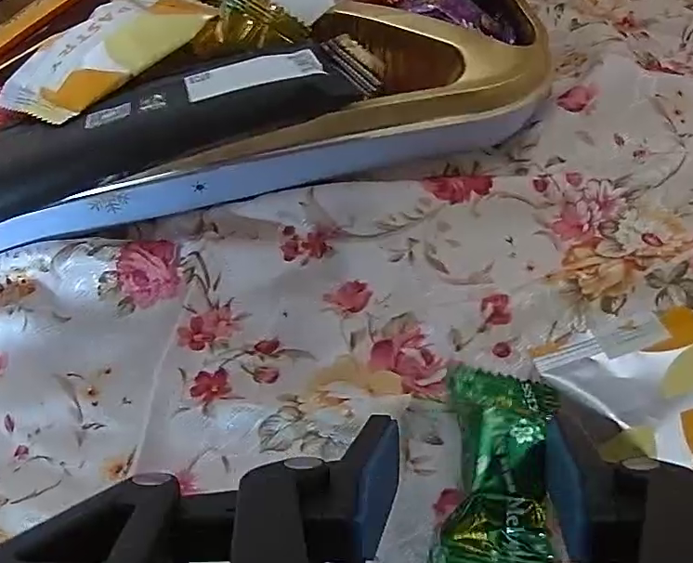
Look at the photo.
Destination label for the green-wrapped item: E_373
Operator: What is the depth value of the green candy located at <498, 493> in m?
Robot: 0.144 meters
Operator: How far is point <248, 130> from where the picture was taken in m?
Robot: 0.189 meters
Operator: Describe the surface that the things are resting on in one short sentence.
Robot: They are on a white cloth with a pink, red and orange floral pattern.
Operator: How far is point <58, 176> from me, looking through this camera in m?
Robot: 0.181 meters
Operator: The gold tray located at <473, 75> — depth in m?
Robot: 0.215 meters
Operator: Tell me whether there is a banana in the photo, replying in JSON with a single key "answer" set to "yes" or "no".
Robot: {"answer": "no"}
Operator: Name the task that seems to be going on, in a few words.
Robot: Picking up a wrapped candy
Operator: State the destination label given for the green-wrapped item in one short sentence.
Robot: The destination label is E_373.
